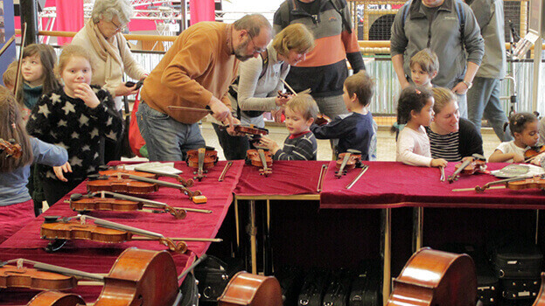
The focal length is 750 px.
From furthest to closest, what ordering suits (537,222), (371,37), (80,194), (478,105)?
(371,37), (478,105), (537,222), (80,194)

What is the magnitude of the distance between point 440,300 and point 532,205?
1810mm

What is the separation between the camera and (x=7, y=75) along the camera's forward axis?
4.15 meters

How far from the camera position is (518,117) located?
3.81m

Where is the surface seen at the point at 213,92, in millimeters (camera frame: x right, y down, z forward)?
(-296, -307, 3803)

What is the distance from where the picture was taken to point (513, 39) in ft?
22.1

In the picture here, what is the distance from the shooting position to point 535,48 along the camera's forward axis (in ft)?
16.8

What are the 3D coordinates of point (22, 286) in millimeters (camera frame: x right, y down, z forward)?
(-711, 379, 2152)

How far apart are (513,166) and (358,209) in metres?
0.82

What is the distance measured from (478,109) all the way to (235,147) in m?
2.06

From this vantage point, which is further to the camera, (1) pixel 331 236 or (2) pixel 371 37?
(2) pixel 371 37

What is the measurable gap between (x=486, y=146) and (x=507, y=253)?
12.2ft

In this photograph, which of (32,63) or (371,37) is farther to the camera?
(371,37)

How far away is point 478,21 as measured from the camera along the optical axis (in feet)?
17.3

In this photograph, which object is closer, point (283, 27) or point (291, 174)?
point (291, 174)

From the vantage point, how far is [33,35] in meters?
6.46

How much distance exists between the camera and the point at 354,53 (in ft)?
15.1

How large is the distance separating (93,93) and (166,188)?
0.58 meters

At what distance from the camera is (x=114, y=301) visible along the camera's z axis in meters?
1.47

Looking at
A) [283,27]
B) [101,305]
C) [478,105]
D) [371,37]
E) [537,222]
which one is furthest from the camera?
[371,37]

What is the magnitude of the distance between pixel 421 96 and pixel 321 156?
285 cm

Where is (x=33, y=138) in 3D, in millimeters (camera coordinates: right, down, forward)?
(-1021, -62, 3238)

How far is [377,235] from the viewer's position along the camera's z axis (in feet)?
12.6
